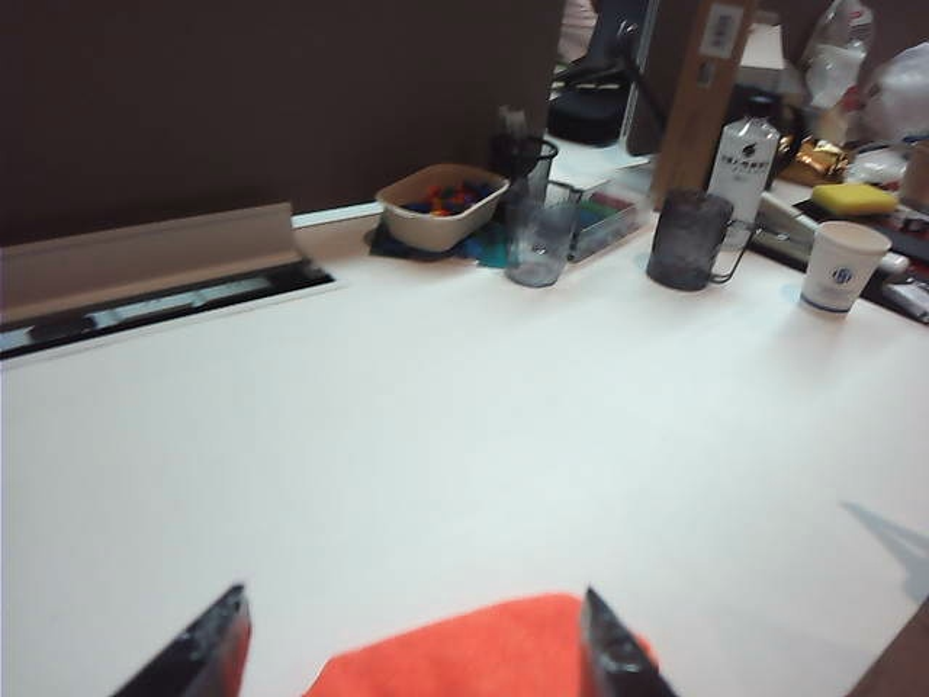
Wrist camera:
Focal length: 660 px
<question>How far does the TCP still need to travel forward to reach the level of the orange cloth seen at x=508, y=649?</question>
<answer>The along-axis distance from the fingertips to the orange cloth seen at x=508, y=649 works out to 164 millimetres.</answer>
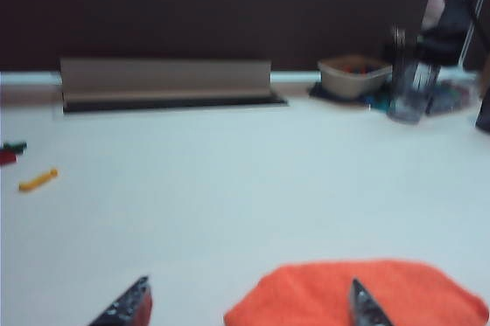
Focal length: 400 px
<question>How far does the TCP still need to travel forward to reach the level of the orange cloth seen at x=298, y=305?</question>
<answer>The along-axis distance from the fingertips to the orange cloth seen at x=298, y=305 works out to 137 millimetres.</answer>
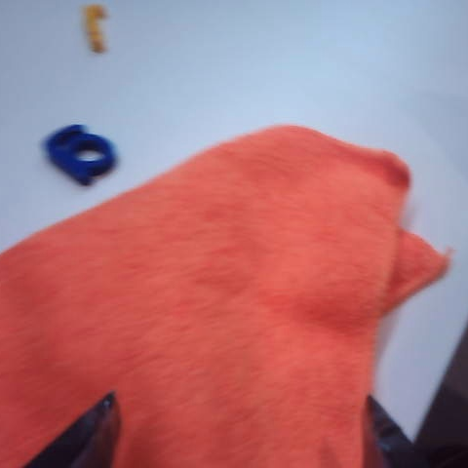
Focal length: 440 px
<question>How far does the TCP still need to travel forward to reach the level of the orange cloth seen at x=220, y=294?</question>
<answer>The along-axis distance from the fingertips to the orange cloth seen at x=220, y=294 works out to 51 millimetres.</answer>
